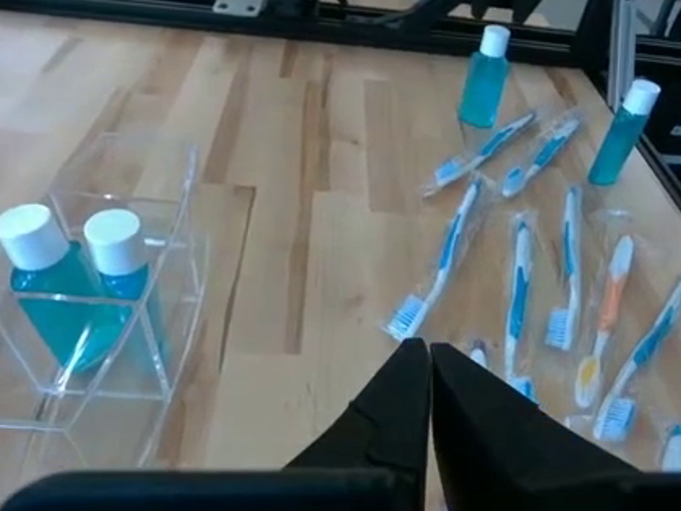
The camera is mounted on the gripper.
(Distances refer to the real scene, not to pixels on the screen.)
Point 420,211 and point 454,407 are 33.7cm apart.
Comparing how far point 420,211 and point 641,386 are from the camera, the nearer is point 641,386.
A straight line from point 130,257 to point 660,459 would be 28.6cm long.
Compared with point 673,234, point 479,83 is farther from the lens by 7.4cm.
